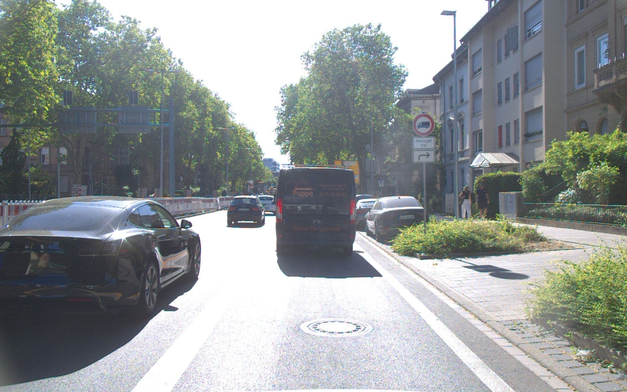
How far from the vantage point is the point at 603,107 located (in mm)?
23835

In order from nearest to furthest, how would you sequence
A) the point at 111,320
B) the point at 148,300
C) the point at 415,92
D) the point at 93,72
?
the point at 111,320
the point at 148,300
the point at 93,72
the point at 415,92

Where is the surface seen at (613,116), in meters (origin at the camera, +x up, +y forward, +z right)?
(3.25, 22.69, 12.95)

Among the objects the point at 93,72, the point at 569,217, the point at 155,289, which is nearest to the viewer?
the point at 155,289

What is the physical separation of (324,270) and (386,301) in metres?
3.36

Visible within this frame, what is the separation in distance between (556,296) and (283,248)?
322 inches

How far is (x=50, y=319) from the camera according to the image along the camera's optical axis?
5.23m

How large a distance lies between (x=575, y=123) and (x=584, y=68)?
8.72 feet

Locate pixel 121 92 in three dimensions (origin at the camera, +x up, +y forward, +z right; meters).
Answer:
(9.19, 49.76, -17.98)

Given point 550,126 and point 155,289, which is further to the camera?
point 550,126

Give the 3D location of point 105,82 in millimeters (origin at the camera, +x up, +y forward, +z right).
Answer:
(9135, 44991, -17627)

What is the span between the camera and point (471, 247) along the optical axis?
1273cm

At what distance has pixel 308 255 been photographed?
1367cm

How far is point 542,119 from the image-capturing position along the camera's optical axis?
94.8 ft

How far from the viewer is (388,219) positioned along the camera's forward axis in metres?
17.3

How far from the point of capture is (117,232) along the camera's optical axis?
19.9ft

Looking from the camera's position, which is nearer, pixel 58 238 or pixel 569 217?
pixel 58 238

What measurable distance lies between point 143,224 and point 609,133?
2227 cm

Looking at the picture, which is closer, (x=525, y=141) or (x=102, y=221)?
(x=102, y=221)

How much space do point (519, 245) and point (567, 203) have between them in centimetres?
842

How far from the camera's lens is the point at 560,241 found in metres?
14.1

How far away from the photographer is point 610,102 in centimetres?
2224

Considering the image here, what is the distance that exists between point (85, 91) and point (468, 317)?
5015 cm
